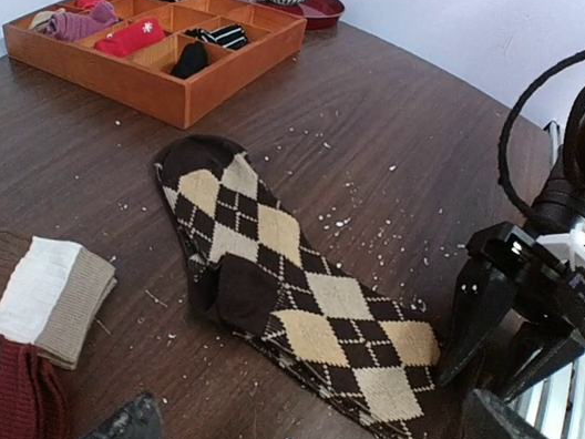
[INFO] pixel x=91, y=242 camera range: 23.7 cm
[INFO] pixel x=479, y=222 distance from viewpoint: 33.1 cm
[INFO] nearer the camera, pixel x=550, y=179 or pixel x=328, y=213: Pixel x=550, y=179
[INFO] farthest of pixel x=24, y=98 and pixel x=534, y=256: Pixel x=24, y=98
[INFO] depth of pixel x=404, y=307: 25.1 cm
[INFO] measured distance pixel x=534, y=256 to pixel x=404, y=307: 10.0 cm
